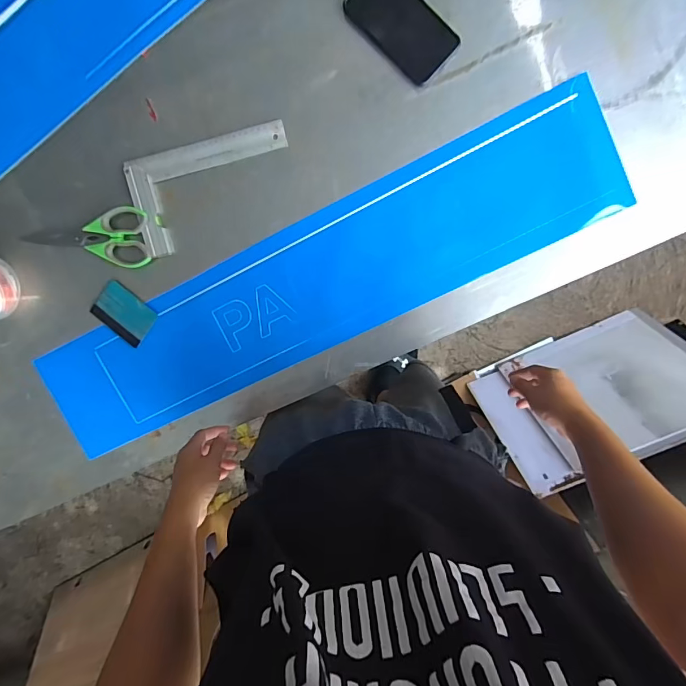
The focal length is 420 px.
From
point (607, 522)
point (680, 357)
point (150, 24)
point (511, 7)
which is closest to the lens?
point (607, 522)

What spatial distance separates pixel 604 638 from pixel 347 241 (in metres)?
0.550

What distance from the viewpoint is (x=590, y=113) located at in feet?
1.948

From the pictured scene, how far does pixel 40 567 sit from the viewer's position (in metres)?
1.657

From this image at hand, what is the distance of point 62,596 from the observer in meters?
1.570

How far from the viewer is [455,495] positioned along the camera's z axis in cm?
33.0

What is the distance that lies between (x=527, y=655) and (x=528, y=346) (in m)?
1.303

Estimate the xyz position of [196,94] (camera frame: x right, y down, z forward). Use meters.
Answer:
(-0.223, -0.380, 0.646)

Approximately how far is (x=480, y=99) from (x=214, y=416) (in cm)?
65.6

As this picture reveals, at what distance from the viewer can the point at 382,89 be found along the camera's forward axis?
0.617 metres

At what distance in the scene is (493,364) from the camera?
1.401 m

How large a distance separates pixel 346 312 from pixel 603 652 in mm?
528

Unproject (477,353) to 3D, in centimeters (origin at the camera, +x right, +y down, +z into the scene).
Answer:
(44.7, 3.5, 140.6)

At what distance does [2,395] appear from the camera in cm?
72.9

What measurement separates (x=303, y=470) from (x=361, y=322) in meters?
0.306

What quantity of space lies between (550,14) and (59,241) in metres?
0.804

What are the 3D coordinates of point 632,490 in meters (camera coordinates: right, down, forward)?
(0.303, 0.155, 0.443)

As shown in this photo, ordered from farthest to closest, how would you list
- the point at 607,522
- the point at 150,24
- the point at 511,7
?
the point at 150,24 > the point at 511,7 > the point at 607,522

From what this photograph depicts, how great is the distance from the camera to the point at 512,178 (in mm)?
614

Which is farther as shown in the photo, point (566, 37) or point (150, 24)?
point (150, 24)

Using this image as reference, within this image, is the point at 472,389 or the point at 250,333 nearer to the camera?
the point at 250,333

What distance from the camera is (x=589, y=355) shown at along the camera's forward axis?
4.211 feet
